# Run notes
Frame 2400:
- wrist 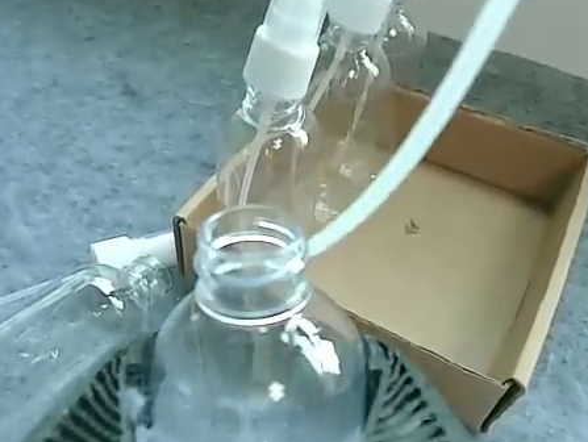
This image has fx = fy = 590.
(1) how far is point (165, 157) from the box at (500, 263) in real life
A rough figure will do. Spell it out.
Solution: nineteen centimetres
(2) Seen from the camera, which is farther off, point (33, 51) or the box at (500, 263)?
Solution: point (33, 51)
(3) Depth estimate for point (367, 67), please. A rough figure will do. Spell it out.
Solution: twenty-five centimetres
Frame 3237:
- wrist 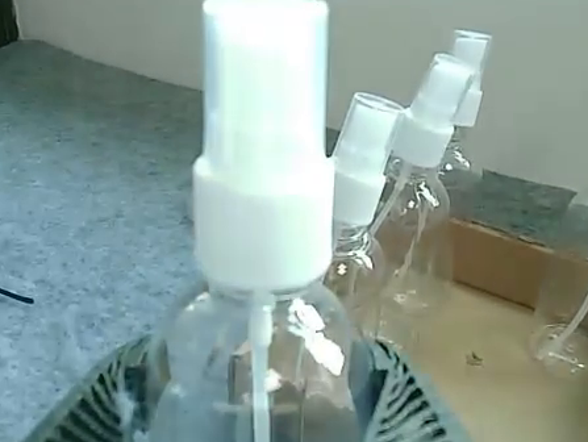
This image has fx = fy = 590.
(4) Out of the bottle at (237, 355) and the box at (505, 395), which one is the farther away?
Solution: the box
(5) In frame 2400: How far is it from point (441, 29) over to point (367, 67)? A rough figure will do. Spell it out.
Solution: twenty-four centimetres
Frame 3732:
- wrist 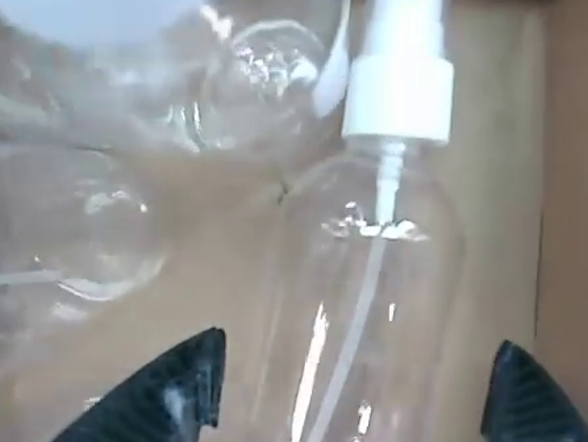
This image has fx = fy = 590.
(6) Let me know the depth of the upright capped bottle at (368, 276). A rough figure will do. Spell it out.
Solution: fifteen centimetres
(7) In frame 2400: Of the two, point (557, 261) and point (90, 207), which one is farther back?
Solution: point (90, 207)
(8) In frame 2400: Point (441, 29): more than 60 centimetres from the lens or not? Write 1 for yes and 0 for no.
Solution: 0
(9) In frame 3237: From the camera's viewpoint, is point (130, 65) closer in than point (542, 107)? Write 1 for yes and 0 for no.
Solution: 0
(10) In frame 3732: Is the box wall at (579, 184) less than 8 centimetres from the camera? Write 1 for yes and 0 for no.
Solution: 0
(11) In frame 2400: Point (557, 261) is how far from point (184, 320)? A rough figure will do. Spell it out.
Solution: nineteen centimetres
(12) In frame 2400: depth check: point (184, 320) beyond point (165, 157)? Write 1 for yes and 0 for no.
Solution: 0
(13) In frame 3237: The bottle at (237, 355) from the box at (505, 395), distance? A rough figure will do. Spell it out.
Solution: twenty-two centimetres
